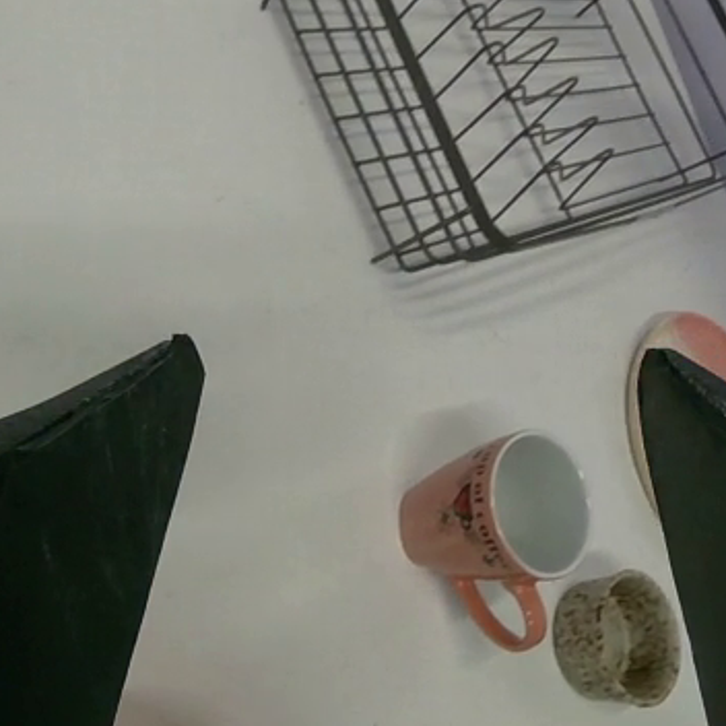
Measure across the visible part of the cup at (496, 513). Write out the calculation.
Physical size ~ 7.4 cm
Opposite edges: (448, 465), (560, 577)
Apparent size = sqrt((560 - 448)**2 + (577 - 465)**2) = 158 px
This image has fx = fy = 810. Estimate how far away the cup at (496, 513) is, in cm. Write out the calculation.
Distance = focal length * physical size / apparent size = 810 * 7.4 / 158 = 37.9 cm
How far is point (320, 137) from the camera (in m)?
0.497
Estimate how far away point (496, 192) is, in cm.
58.4
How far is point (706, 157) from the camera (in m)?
0.814
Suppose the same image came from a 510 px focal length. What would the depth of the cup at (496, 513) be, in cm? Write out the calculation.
Distance = focal length * physical size / apparent size = 510 * 7.4 / 158 = 23.9 cm
